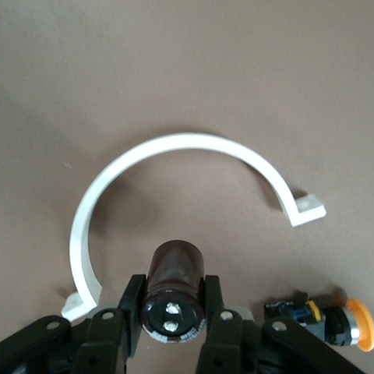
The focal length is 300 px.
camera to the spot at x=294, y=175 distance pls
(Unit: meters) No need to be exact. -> The depth is 0.22 m.
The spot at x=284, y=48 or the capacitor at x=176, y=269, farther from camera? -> I'd go with the spot at x=284, y=48.
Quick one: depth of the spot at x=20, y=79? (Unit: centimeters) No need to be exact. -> Its depth is about 19 cm.
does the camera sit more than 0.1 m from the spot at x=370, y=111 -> yes
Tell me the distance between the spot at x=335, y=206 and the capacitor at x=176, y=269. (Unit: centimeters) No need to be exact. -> About 14 cm apart.
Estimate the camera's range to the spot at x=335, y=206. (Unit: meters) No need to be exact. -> It's 0.23 m away.
